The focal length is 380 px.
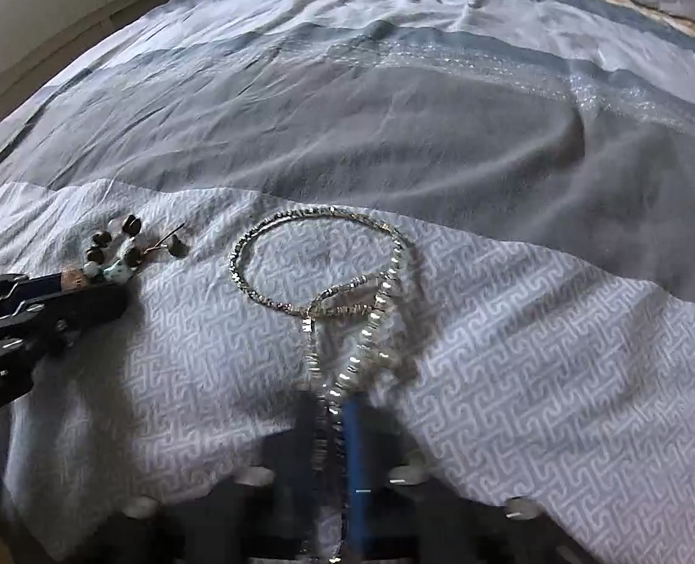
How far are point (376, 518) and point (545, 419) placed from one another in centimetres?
6.4

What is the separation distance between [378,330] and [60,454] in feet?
0.439

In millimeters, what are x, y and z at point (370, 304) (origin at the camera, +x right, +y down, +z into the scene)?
(8, 8, 130)

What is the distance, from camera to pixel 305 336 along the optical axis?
12.5 cm

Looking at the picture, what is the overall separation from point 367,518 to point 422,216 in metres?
0.114

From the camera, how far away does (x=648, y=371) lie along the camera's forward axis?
0.100m

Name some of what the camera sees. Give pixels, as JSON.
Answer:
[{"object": "silver necklace", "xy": [322, 270]}]

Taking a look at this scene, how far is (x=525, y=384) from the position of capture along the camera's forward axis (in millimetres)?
107

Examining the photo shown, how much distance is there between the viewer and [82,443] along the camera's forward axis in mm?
107

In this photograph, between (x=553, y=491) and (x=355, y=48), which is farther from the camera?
(x=355, y=48)

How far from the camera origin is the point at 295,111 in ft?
0.692

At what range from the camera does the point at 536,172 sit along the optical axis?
160mm

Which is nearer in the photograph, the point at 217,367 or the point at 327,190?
the point at 217,367

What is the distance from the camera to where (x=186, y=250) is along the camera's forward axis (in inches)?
6.06

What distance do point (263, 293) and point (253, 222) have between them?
3.8cm

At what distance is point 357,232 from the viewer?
148mm

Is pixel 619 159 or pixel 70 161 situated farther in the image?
pixel 70 161

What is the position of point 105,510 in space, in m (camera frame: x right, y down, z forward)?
(-0.083, 0.077, 0.092)
